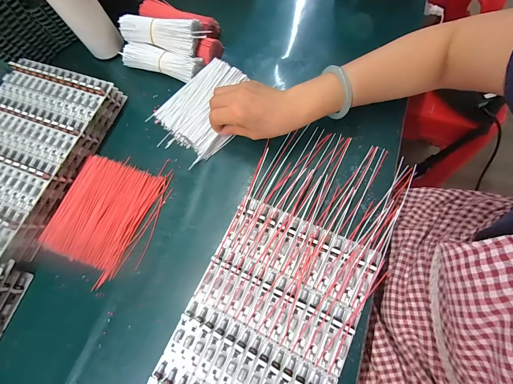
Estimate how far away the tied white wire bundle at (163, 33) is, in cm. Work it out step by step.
Endpoints: (120, 17), (205, 37)
Physical size ~ 14.8 cm
Size in pixels = sqrt((205 - 120)**2 + (37 - 17)**2) = 87 px
Focal length ~ 260 px
Depth = focal length * physical size / size in pixels = 260 * 14.8 / 87 = 44.2 cm
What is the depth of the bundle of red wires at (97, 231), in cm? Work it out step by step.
Endpoints: (169, 171), (98, 288)
Physical size ~ 19.8 cm
Size in pixels = sqrt((169 - 98)**2 + (288 - 171)**2) = 137 px
Depth = focal length * physical size / size in pixels = 260 * 19.8 / 137 = 37.6 cm
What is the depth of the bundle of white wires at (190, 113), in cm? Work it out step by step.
Endpoints: (157, 146), (240, 70)
Physical size ~ 18.0 cm
Size in pixels = sqrt((240 - 157)**2 + (146 - 70)**2) = 113 px
Depth = focal length * physical size / size in pixels = 260 * 18.0 / 113 = 41.4 cm
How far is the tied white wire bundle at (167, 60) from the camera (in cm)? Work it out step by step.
Endpoints: (122, 50), (199, 71)
Physical size ~ 13.8 cm
Size in pixels = sqrt((199 - 122)**2 + (71 - 50)**2) = 80 px
Depth = focal length * physical size / size in pixels = 260 * 13.8 / 80 = 44.9 cm
